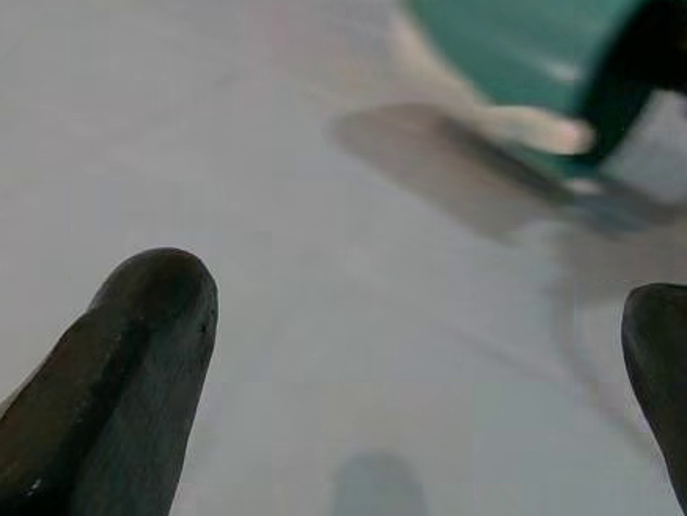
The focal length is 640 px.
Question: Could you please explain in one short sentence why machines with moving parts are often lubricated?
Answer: Lubrication reduces friction and wear between the moving parts.

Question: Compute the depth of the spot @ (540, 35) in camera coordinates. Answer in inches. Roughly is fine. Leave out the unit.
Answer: 8

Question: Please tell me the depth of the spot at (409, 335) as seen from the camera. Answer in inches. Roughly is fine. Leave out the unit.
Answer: 7

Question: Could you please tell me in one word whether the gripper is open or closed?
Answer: Open

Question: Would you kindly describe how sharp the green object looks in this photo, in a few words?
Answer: Blurry and out of focus.

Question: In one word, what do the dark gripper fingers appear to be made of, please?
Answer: Rubber

